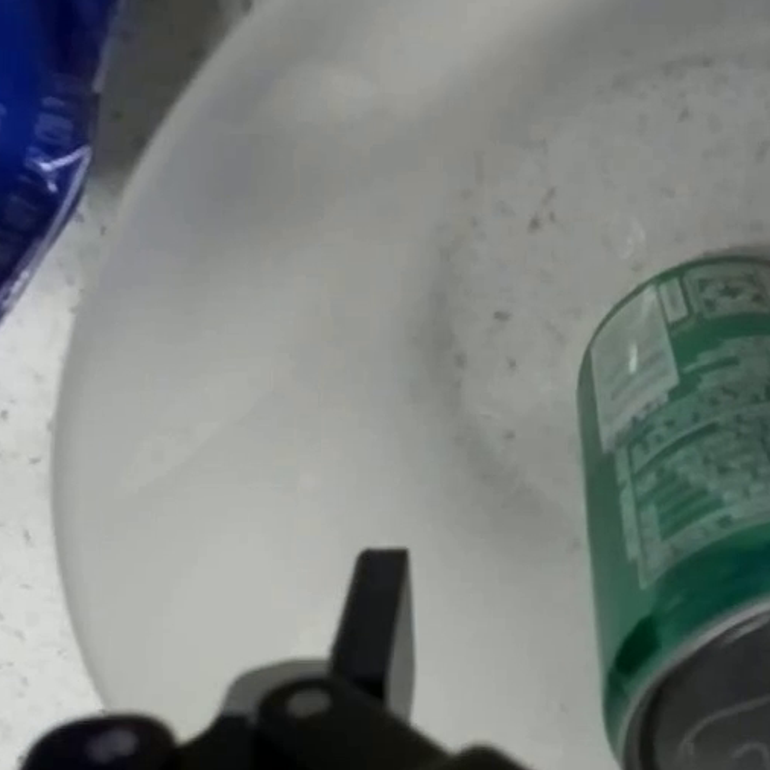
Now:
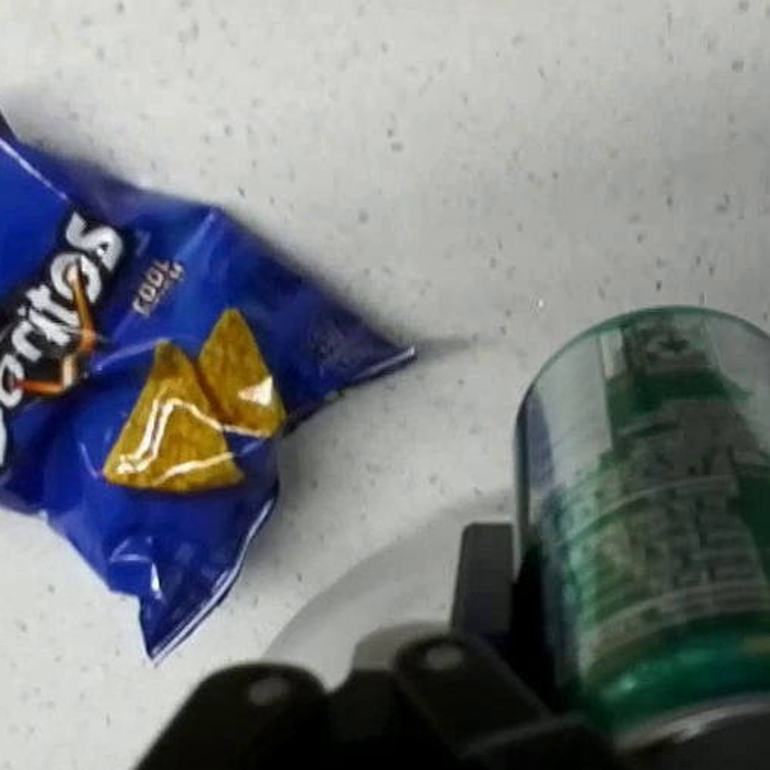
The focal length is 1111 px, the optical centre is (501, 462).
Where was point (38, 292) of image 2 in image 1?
out of view
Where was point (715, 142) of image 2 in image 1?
out of view
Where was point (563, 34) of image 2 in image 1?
out of view
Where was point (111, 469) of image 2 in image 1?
out of view
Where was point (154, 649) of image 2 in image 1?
out of view
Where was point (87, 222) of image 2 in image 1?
out of view
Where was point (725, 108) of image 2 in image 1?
out of view
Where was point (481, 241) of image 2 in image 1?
out of view
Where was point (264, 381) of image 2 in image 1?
out of view
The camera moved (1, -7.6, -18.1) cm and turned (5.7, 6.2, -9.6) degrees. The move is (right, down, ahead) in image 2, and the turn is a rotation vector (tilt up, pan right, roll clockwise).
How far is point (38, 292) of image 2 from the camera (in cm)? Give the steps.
Same point in image 1: out of view, so can't triangulate
Depth by eye ≈ 32.1 cm
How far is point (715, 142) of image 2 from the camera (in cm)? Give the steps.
Same point in image 1: out of view, so can't triangulate
Depth by eye ≈ 32.7 cm
